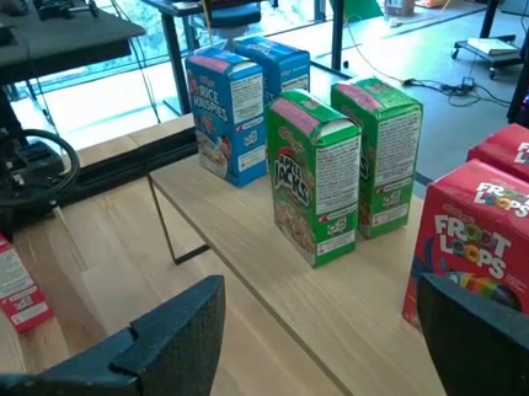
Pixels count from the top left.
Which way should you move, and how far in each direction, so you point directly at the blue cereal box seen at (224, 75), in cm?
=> left: 6.9 centimetres, up: 5.4 centimetres
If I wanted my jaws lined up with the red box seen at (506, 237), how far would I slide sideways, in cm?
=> right: 9.5 centimetres
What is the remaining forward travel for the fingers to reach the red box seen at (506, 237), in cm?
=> roughly 8.3 centimetres
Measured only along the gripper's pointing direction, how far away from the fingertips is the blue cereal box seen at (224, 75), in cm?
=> roughly 28.4 centimetres
